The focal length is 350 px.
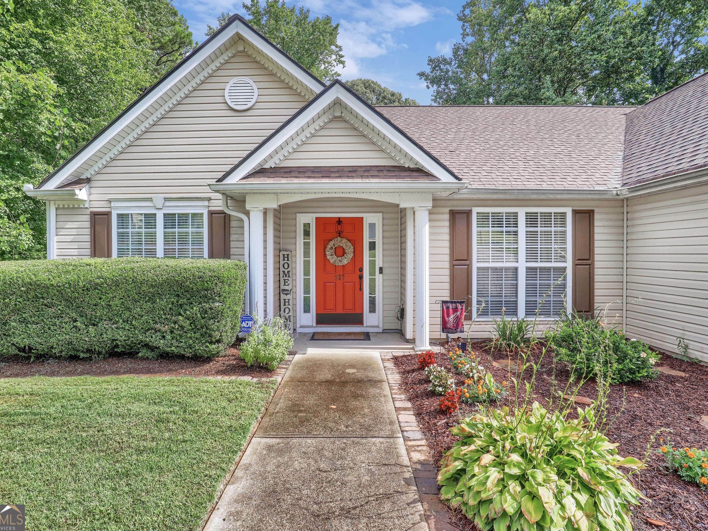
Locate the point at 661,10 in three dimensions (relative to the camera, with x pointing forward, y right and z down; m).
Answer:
(14.08, 11.99, -9.97)

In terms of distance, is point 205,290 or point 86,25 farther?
point 86,25

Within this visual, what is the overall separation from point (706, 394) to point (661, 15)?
17.2 metres

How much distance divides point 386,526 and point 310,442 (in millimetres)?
1079

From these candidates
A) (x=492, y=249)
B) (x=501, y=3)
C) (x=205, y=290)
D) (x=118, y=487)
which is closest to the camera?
(x=118, y=487)

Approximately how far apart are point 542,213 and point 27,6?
48.4 feet

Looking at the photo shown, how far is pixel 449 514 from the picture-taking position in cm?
219

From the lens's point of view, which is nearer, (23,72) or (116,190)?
(116,190)

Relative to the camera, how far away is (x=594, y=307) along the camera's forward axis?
648 centimetres

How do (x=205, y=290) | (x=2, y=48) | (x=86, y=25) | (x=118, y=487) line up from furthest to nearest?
(x=86, y=25) → (x=2, y=48) → (x=205, y=290) → (x=118, y=487)

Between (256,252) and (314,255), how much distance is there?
1.73 meters

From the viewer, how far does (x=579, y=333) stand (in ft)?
16.0

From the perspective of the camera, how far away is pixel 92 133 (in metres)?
11.4

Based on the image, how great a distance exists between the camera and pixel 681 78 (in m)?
14.6

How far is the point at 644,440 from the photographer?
10.1 feet

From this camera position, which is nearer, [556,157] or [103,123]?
[556,157]

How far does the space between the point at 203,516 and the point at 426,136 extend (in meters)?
7.68

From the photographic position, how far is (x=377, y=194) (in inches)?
214

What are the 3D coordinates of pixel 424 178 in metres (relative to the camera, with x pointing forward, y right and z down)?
(5.29, 1.05, -1.30)

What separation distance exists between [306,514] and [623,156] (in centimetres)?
848

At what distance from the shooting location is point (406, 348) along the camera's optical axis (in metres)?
5.89

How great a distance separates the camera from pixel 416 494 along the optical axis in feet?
7.78

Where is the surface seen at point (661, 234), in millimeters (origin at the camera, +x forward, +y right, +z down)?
(5827, 4963, -506)
